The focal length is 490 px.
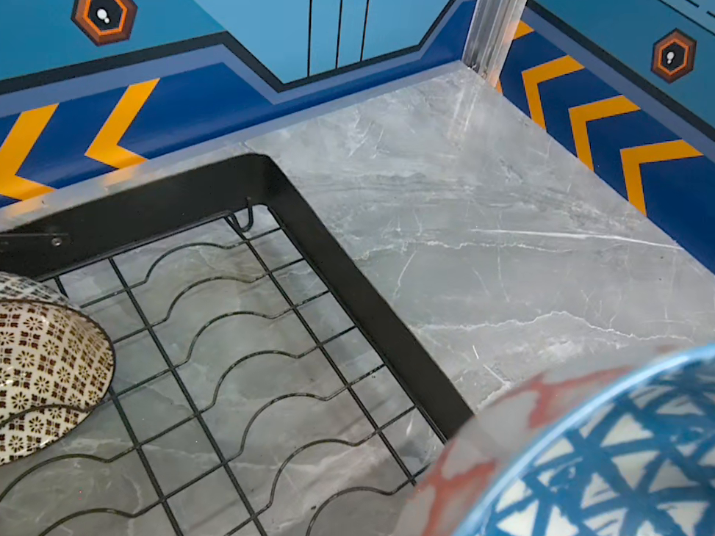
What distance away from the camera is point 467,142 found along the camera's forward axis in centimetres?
55.5

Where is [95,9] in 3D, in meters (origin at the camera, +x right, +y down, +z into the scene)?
(-0.193, -0.177, 0.398)

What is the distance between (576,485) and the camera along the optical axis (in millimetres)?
118

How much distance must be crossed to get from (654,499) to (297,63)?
20.11 inches

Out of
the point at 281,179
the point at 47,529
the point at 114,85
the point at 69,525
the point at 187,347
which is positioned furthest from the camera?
the point at 114,85

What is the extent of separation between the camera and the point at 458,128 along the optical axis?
1.861 feet

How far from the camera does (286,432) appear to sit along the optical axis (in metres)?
0.327

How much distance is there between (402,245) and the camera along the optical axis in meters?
0.449

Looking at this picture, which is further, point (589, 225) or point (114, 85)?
point (589, 225)

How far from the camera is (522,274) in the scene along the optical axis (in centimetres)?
44.8

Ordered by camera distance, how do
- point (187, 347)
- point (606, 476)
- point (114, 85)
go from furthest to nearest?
point (114, 85)
point (187, 347)
point (606, 476)

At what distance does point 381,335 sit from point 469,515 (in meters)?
0.272

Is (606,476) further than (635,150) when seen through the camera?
No

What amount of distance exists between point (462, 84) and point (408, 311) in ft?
1.104

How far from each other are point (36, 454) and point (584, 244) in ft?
1.559

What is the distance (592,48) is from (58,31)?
1.747 feet

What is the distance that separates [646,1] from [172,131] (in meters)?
0.495

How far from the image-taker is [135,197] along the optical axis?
0.357 metres

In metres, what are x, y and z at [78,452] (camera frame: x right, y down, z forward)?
(-0.170, 0.107, 0.304)

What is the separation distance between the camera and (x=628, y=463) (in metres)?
0.117

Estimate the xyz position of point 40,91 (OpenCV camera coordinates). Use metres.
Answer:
(-0.242, -0.124, 0.408)

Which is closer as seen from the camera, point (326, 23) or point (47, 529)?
point (47, 529)

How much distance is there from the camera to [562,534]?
0.392ft
